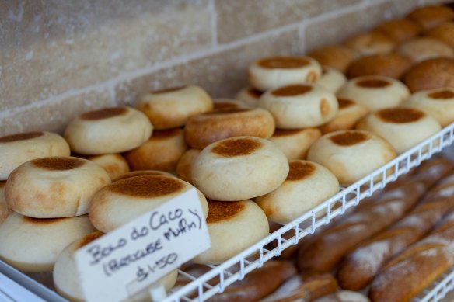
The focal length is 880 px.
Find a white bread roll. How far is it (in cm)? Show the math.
Pixel: (135, 199)
Edges: (90, 212), (190, 184)
Size in pixels = sqrt((190 - 90)^2 + (212 - 184)^2) = 104 px
Physical size: about 9.0 cm
Distance = focal length * physical size / size in pixels = 880 * 9.0 / 104 = 76.2 cm
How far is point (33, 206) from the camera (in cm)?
78.9
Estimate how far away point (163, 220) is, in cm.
70.4
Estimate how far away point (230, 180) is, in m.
0.825
